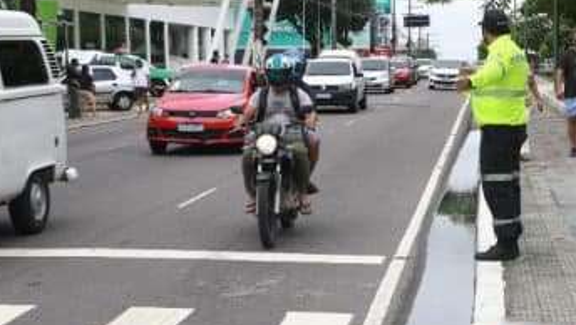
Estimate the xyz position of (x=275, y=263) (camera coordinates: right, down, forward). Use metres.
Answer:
(-0.10, 0.84, 10.42)

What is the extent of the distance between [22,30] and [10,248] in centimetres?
214

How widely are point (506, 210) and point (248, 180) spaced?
8.61 feet

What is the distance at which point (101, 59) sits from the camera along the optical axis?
40518 millimetres

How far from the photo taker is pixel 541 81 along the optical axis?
62309mm

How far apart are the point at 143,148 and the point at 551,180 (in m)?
9.32

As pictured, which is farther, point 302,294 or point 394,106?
point 394,106

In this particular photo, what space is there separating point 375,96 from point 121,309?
41694 millimetres

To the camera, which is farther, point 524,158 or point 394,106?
point 394,106

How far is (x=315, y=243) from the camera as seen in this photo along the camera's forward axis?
11518 millimetres

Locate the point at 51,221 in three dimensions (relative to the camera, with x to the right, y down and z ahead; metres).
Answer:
(-2.43, 0.62, 13.06)

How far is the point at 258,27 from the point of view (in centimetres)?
5287

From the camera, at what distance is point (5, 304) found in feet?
29.3

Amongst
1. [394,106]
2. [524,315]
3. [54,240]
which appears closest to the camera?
[524,315]

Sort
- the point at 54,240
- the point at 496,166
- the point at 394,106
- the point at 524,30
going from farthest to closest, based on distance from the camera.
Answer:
the point at 524,30, the point at 394,106, the point at 54,240, the point at 496,166

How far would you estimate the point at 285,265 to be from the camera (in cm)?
1033

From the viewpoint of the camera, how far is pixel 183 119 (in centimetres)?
2155

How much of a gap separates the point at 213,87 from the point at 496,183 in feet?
43.2

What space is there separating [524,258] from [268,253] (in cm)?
225

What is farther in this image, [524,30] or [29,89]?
[524,30]

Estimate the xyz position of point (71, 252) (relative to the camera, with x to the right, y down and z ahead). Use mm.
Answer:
(-1894, 788, 11104)

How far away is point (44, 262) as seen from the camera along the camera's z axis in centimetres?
1062

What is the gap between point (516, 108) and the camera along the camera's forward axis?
9952 millimetres
